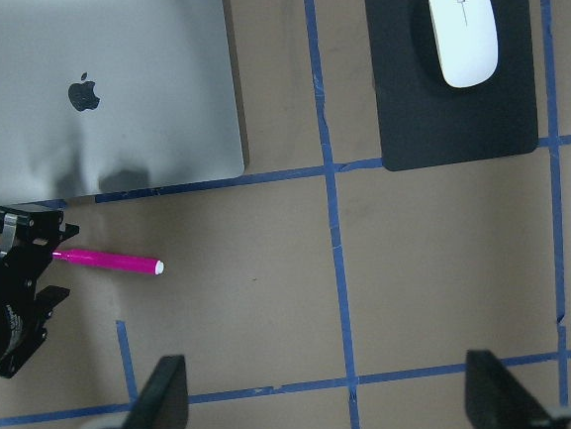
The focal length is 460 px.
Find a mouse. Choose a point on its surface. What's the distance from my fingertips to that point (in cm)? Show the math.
Where the fingertips would meet: pixel (322, 363), depth ≈ 16.0 cm
Mouse: pixel (461, 11), depth ≈ 44.3 cm
Forward = object depth − fingertip depth = 44.3 − 16.0 = 28.3 cm
Right of the fingertips ≈ 15.5 cm
Down from the fingertips ≈ -23.7 cm
Straight-line distance = √(forward² + right² + down²) = √(28.3² + 15.5² + (-23.7)²) = 40.0 cm
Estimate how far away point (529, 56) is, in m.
0.472
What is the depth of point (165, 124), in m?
0.475
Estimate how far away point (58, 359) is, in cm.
51.5
